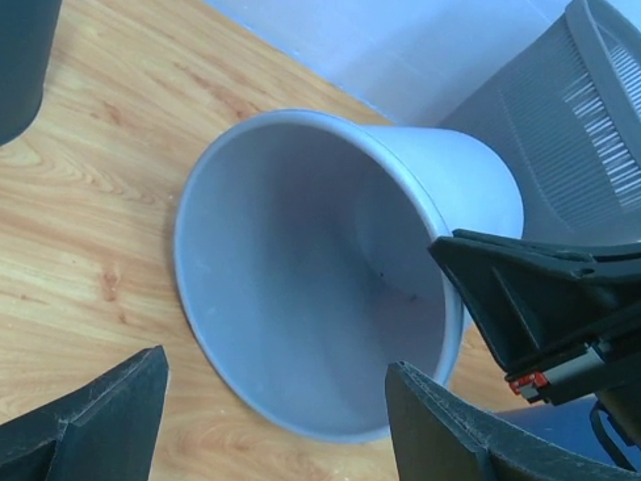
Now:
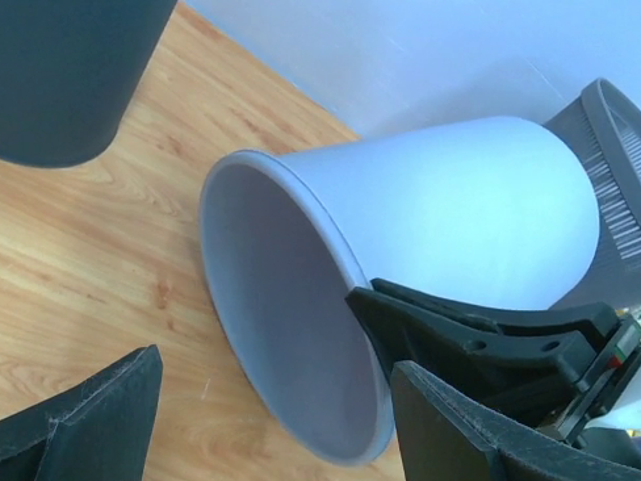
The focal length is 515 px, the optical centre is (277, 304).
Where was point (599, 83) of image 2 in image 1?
out of view
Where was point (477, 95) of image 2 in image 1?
[450, 22]
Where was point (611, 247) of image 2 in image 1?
[605, 185]
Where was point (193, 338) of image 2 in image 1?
[150, 329]
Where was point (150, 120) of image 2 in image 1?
[80, 85]
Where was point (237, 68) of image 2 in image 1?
[178, 16]
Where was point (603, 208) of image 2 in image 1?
[594, 141]
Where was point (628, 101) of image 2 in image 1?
[619, 14]
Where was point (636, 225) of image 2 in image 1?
[630, 158]
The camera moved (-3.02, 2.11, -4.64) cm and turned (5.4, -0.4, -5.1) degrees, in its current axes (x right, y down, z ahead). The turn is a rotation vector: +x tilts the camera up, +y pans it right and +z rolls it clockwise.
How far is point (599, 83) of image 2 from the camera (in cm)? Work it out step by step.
In image 1: out of view, so can't triangulate
Depth ≈ 55.5 cm
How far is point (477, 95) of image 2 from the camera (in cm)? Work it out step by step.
In image 1: (450, 22)
Lens distortion: small
With the camera's turn undone = (450, 22) rotated by (-5.4, 0.4, 5.1) degrees = (468, 97)
Shift in x = 468 - 477 = -9 px, too small to triangulate
Depth ≈ 72.0 cm
